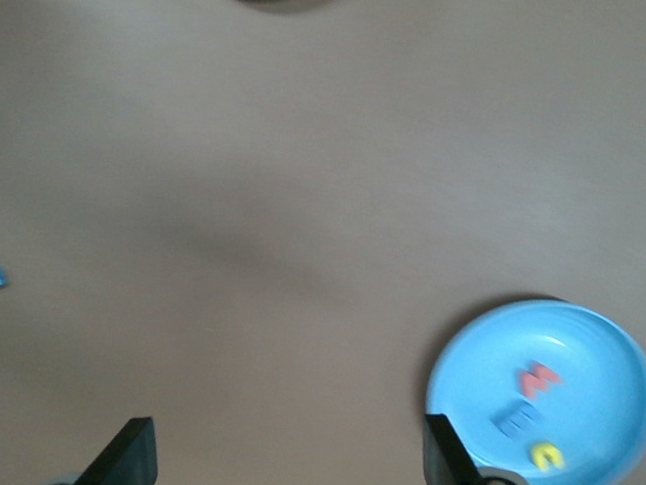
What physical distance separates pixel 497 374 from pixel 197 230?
1.036 ft

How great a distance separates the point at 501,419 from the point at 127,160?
17.10 inches

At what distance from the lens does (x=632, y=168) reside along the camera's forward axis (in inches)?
15.83

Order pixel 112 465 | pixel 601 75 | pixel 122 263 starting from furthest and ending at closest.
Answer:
pixel 122 263 → pixel 601 75 → pixel 112 465

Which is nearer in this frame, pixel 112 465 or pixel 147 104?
pixel 112 465

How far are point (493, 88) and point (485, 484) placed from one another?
0.372 m

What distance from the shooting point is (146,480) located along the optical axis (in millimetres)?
138

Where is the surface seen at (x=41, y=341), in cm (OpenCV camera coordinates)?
(-29.2, 10.3, 46.4)

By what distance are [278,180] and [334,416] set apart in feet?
0.780

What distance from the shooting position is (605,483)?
16.16 inches

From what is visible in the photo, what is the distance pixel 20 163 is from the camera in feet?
1.454

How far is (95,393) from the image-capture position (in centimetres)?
46.6

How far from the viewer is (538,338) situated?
0.417 meters

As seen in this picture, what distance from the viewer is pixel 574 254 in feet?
1.357

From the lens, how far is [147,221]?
0.440 m

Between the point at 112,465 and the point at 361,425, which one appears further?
the point at 361,425

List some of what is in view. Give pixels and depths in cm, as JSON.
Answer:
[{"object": "yellow letter", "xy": [547, 454], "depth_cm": 42.7}, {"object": "blue plate", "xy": [612, 360], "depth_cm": 41.1}, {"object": "blue letter", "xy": [515, 417], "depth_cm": 42.6}, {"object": "red letter", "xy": [538, 378], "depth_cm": 41.9}]

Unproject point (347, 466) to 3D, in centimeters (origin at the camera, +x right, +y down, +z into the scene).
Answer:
(2.5, 22.8, 45.4)
